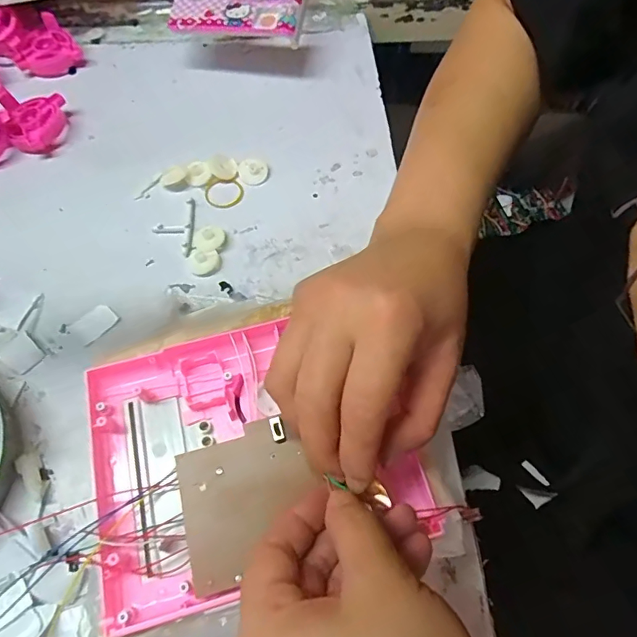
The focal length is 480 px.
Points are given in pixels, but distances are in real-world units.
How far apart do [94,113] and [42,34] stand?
9.9 cm

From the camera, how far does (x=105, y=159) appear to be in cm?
39.1

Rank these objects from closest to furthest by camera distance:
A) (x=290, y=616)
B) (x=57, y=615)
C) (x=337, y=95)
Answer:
(x=290, y=616) < (x=57, y=615) < (x=337, y=95)

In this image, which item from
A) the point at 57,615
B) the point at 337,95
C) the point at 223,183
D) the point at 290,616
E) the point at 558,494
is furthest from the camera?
the point at 337,95

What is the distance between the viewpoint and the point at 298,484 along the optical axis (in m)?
0.246

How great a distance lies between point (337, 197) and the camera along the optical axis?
1.235 ft

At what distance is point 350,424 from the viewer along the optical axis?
0.201 metres

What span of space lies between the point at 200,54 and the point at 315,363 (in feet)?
1.255

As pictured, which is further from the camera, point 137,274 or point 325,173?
point 325,173

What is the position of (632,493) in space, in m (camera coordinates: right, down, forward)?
(0.193, 0.107, 0.293)

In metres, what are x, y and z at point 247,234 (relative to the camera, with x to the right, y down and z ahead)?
(-0.054, -0.063, 0.361)

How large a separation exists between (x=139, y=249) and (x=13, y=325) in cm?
9.7

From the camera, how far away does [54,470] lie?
0.284 meters

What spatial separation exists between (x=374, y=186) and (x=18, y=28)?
1.145 feet

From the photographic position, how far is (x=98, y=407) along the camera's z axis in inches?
10.16

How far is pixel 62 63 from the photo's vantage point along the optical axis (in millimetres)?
431

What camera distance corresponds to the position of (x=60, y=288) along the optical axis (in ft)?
1.105

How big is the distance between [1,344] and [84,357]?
57 mm

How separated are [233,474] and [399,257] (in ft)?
0.459

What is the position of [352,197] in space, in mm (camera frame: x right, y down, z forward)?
(26, -95, 376)

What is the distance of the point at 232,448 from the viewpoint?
25.4 centimetres

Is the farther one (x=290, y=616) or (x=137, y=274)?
(x=137, y=274)

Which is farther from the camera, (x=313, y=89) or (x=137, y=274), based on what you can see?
(x=313, y=89)
